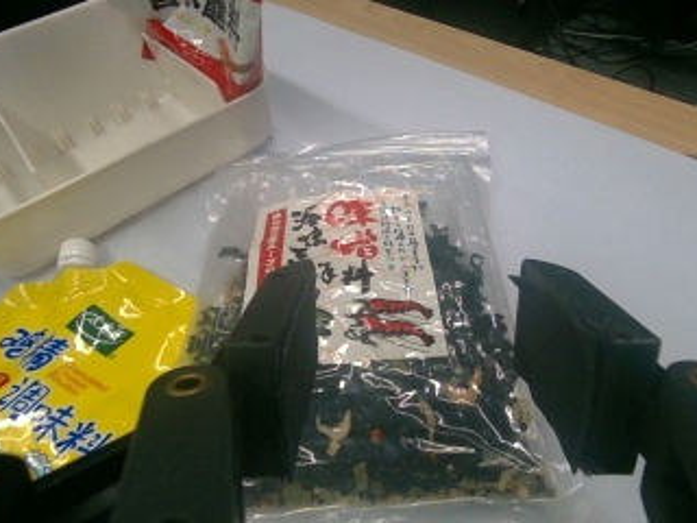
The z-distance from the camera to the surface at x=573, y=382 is 2.9 in.
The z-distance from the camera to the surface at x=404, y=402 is 8.1 in.
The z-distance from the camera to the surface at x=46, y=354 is 10.0 in.
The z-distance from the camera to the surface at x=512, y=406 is 8.0 in.
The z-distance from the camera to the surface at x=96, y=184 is 11.8 in.
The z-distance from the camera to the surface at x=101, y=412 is 9.2 in.
